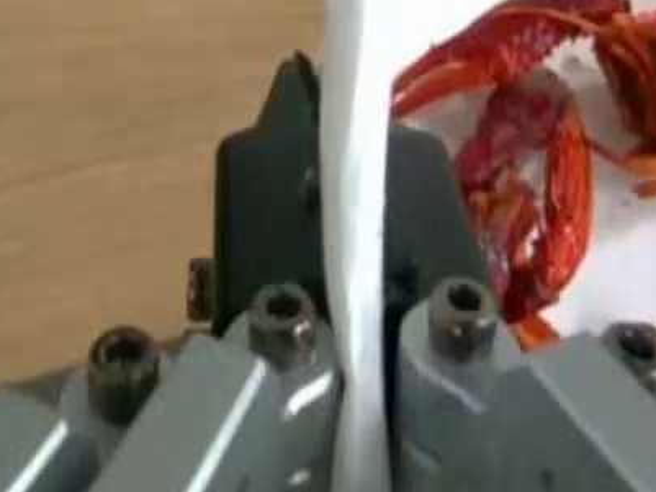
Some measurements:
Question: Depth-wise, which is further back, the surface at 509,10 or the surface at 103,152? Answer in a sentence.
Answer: The surface at 103,152 is the more distant one.

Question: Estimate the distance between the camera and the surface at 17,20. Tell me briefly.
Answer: Depth: 56.6 centimetres.

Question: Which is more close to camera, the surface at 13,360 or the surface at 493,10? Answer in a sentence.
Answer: The surface at 493,10 is closest.

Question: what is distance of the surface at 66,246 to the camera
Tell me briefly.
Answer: Close to 50.5 centimetres.

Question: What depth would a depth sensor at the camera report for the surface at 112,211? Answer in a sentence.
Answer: It's roughly 52.9 centimetres from the lens.

